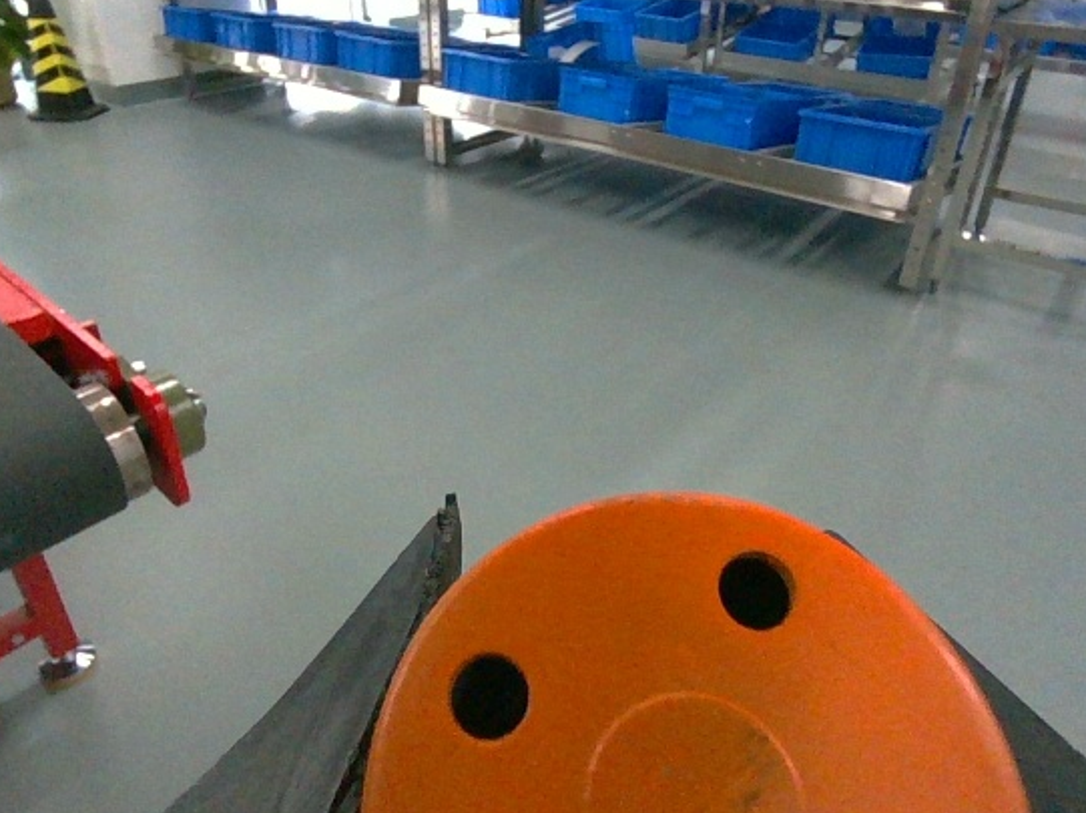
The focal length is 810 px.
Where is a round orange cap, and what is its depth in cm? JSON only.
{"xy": [699, 683], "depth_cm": 6.8}
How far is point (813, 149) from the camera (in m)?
2.386
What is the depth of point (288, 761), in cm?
6.2
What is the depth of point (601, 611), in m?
0.069
